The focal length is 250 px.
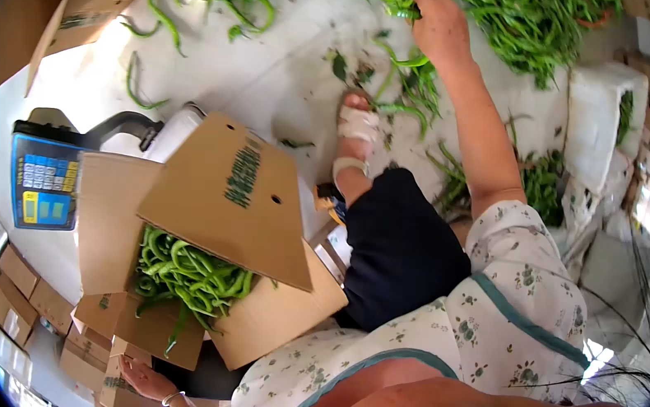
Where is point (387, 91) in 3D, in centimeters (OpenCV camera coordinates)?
(14.0, -25.1, 51.4)

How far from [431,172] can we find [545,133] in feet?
1.70

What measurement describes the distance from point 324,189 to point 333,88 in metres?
0.25

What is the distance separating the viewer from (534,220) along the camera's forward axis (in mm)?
190

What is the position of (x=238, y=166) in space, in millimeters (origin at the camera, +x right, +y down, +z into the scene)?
(-117, -48, 323)

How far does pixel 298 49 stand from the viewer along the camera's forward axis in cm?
44.8

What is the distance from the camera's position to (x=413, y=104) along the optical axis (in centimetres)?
53.7

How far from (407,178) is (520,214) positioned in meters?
0.15

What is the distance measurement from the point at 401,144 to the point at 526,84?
472 millimetres

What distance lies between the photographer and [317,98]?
51.1 cm

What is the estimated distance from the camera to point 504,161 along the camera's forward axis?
0.26 meters

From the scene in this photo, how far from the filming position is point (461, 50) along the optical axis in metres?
0.22

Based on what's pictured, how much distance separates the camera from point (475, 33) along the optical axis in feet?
1.43

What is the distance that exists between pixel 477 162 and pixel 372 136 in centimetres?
28.5

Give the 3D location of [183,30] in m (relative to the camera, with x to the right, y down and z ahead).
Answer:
(-0.300, -0.351, 0.370)

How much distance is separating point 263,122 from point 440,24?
0.41 m

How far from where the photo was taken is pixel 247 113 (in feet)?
1.64

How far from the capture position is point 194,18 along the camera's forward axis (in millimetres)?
353
